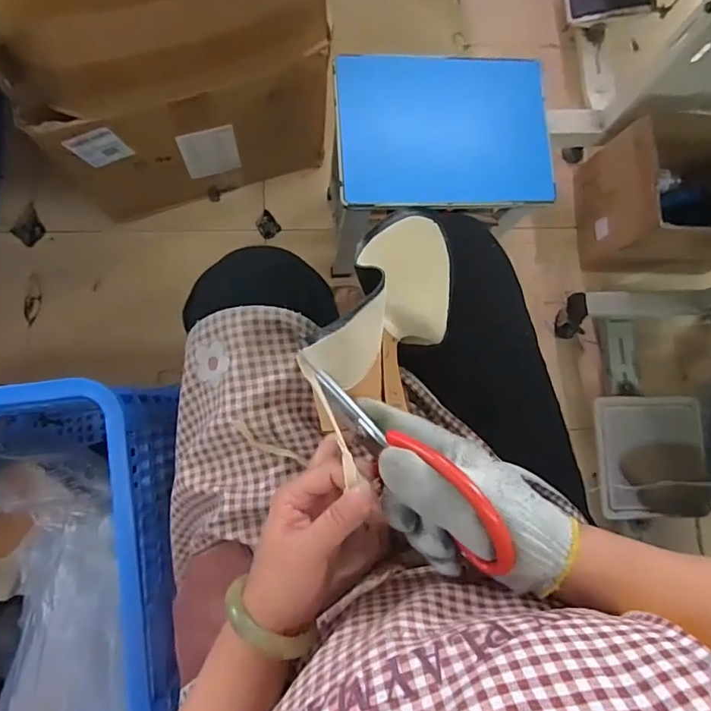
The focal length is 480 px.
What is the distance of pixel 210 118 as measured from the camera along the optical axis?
0.823 metres

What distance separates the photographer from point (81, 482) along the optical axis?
2.072 ft

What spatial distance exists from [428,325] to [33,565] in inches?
20.04

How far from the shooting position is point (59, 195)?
105.2 centimetres

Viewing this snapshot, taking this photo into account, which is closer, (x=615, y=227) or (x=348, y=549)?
(x=348, y=549)

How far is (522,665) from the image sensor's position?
21.6 cm

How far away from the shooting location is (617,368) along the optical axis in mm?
1074

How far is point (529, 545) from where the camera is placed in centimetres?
27.6

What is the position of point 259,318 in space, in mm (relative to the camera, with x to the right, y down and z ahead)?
(-78, -32, 402)

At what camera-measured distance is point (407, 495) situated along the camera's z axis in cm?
28.2

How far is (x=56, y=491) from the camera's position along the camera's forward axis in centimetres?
61.3

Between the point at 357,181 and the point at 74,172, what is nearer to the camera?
the point at 357,181

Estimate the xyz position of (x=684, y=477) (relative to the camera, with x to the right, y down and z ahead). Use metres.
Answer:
(0.690, 0.254, 0.996)

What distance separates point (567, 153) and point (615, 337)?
47.9cm

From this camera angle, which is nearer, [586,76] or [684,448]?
[684,448]

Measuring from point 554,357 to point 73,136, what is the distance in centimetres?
106.2

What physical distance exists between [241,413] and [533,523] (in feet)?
0.753

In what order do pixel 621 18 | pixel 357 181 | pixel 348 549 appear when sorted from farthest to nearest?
pixel 621 18 → pixel 357 181 → pixel 348 549

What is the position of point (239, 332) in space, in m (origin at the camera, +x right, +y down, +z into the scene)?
(-0.095, -0.020, 0.401)

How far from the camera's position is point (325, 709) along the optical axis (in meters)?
0.233

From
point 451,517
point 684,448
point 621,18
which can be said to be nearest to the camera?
point 451,517

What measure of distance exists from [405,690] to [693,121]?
1.365 meters

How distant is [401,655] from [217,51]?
0.762 m
